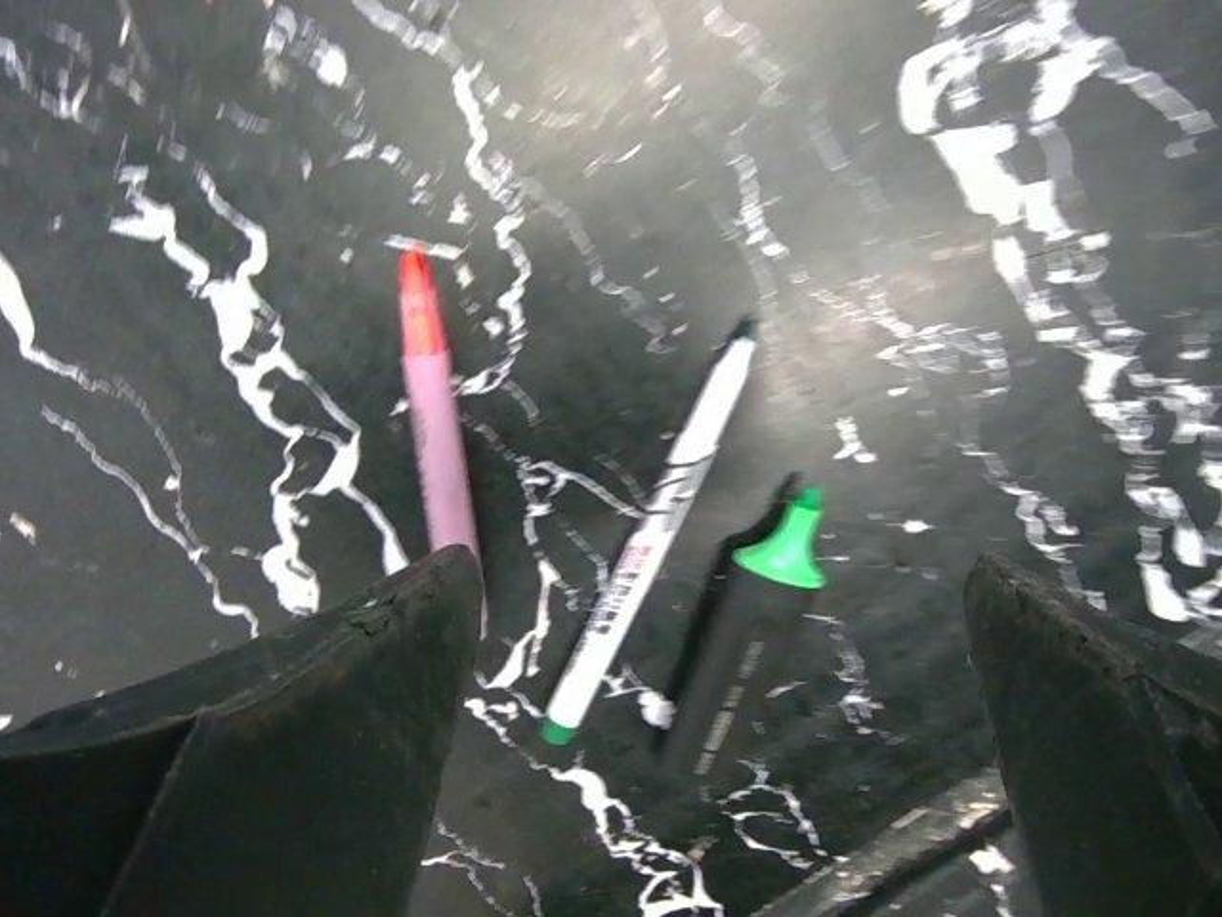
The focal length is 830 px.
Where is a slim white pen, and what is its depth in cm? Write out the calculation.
Pixel: (695, 447)
Opposite edges: (550, 742), (755, 326)
Size in pixels = sqrt((755 - 550)^2 + (742 - 326)^2) = 464 px
Real size ≈ 13.3 cm
Depth = focal length * real size / size in pixels = 830 * 13.3 / 464 = 23.8 cm
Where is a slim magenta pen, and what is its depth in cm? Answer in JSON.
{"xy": [424, 354], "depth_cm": 20.4}
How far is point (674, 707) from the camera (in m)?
0.253
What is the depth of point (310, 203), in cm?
19.8
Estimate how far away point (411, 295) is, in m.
0.202
